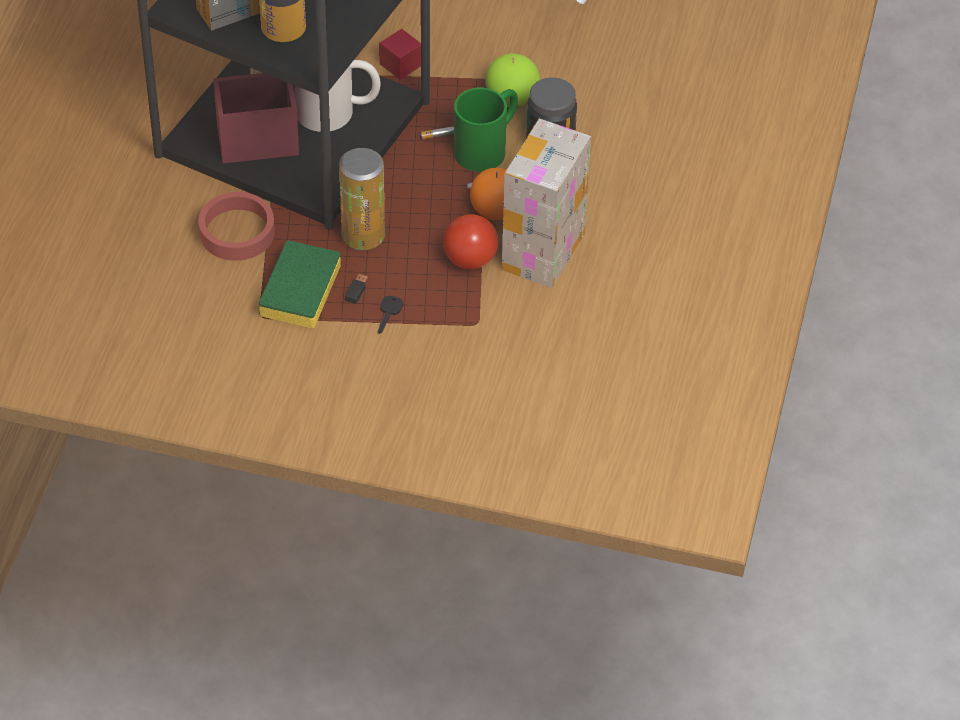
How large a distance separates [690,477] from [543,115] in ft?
1.742

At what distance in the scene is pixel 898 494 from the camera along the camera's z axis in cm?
416.4

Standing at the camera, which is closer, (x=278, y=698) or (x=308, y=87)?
(x=308, y=87)

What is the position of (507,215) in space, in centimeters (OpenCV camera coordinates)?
(3.3, -17.2, 332.5)

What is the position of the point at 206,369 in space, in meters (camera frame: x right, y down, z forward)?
(-0.323, 0.011, 3.302)

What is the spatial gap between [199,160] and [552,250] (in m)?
0.479

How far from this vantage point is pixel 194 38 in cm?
331.3

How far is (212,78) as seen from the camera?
3.606 m

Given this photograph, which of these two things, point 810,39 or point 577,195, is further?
point 810,39

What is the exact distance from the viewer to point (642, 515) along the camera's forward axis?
3176 millimetres

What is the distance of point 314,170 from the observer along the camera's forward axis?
3484 millimetres

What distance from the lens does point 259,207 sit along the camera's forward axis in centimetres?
344.1

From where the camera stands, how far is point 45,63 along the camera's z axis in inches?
142.49

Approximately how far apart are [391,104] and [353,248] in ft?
0.785

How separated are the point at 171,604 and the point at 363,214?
895mm

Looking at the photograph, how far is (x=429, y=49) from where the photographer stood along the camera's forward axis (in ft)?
11.507

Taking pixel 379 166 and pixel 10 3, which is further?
pixel 10 3
